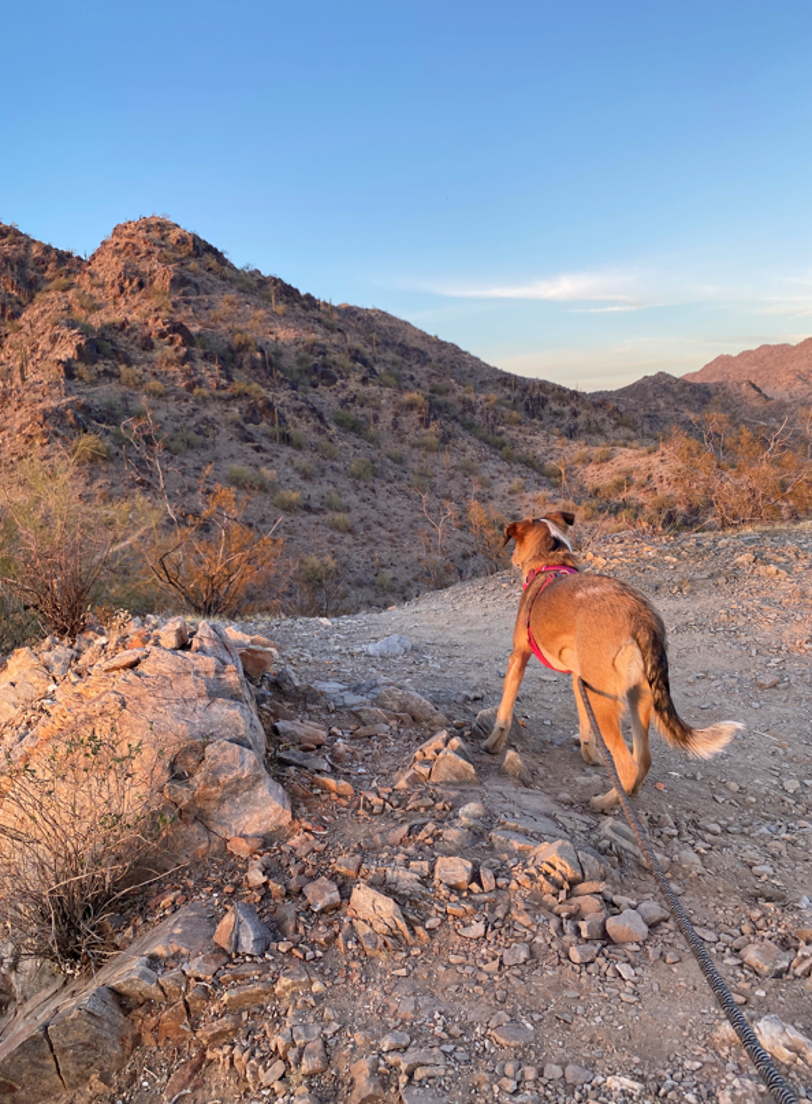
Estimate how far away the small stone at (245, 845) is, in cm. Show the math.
Edge pixels: (226, 845), (262, 845)
Actual span ~ 18.3 cm
Span in the image = 262 - 226 = 36 px
Focal length ~ 650 px
Distance = focal length * actual span / span in the image = 650 * 18.3 / 36 = 330.4 cm
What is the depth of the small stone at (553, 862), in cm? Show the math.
Edge pixels: (530, 862), (579, 863)
Actual span ~ 23.2 cm
Span in the image = sqrt((579 - 530)**2 + (863 - 862)**2) = 49 px
Distance = focal length * actual span / span in the image = 650 * 23.2 / 49 = 307.8 cm
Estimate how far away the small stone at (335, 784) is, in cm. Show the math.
Edge pixels: (311, 777), (355, 793)
Actual span ~ 27.1 cm
Span in the image = sqrt((355 - 311)**2 + (793 - 777)**2) = 47 px
Distance = focal length * actual span / span in the image = 650 * 27.1 / 47 = 374.8 cm
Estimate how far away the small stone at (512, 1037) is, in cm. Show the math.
Edge pixels: (490, 1036), (534, 1036)
Actual span ~ 15.1 cm
Span in the image = 534 - 490 = 44 px
Distance = focal length * actual span / span in the image = 650 * 15.1 / 44 = 223.1 cm
